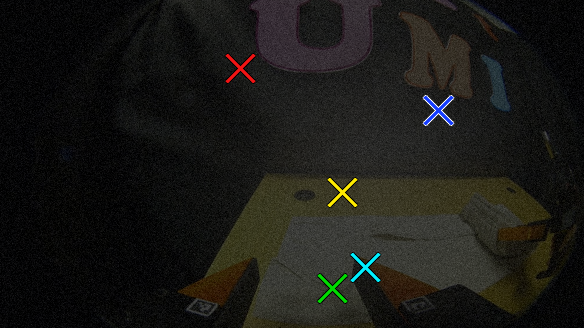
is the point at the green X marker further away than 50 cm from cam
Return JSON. {"value": false}
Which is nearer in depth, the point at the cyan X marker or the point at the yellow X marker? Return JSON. {"value": "point at the cyan X marker"}
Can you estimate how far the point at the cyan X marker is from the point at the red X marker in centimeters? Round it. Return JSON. {"value_cm": 51}
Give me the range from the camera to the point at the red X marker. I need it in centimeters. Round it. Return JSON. {"value_cm": 41}
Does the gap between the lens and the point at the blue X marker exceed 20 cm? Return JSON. {"value": true}
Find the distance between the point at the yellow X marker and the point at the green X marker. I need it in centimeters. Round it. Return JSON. {"value_cm": 33}
